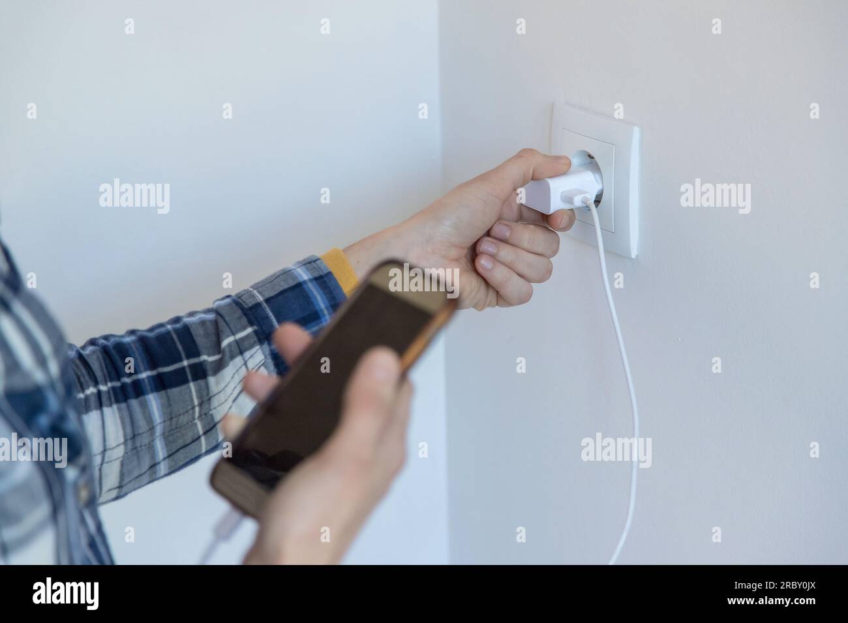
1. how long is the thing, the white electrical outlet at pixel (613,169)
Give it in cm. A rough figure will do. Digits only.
9
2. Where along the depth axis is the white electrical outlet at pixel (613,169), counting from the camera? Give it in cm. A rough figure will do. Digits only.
77
